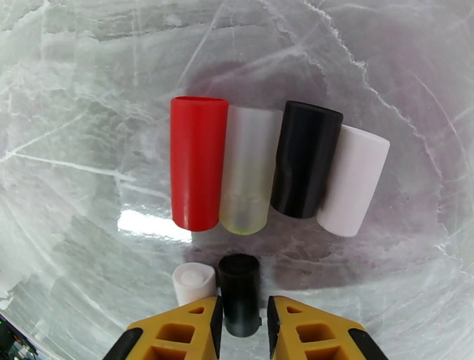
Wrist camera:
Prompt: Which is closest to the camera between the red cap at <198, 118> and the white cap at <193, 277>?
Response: That's the red cap.

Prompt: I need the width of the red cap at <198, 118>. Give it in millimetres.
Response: 15 millimetres

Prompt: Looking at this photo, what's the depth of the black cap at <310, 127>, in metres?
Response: Looks like 0.061 metres.

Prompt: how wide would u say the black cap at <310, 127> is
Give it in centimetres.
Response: I'd estimate 1.5 centimetres.

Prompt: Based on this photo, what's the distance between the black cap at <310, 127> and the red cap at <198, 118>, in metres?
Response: About 0.028 metres.

